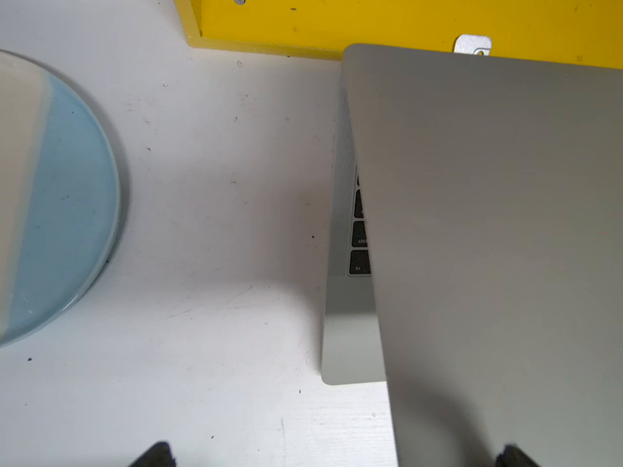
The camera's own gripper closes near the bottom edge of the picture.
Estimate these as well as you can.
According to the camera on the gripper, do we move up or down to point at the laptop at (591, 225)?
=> up
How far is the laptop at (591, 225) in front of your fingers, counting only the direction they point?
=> ~7.4 cm
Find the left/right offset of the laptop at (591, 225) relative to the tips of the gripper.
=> 10.9 cm right
